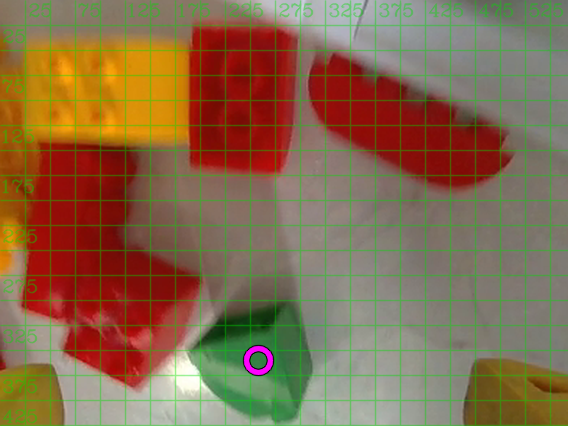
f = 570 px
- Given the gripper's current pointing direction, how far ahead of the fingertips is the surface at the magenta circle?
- 72 mm
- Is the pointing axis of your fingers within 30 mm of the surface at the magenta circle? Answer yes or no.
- no
